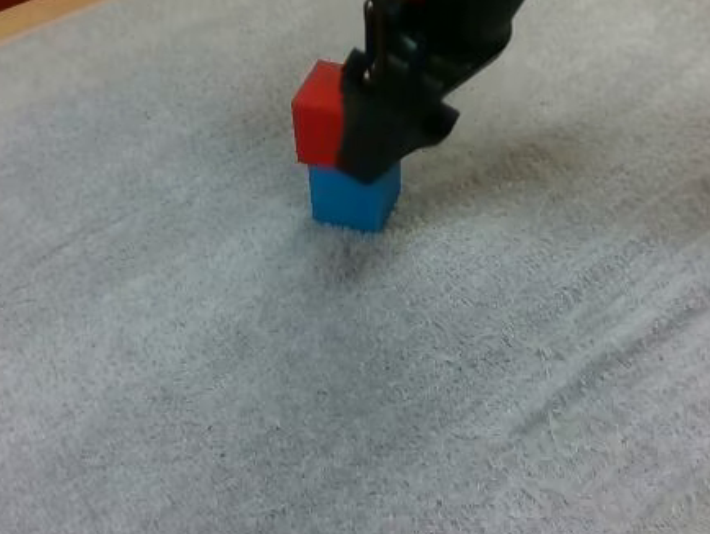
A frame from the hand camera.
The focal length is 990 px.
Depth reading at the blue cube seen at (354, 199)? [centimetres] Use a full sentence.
The photo places the blue cube seen at (354, 199) at a depth of 53.3 cm.
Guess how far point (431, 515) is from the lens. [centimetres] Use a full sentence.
The distance between the camera and point (431, 515) comes out to 42.1 cm.
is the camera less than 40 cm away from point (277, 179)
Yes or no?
No.
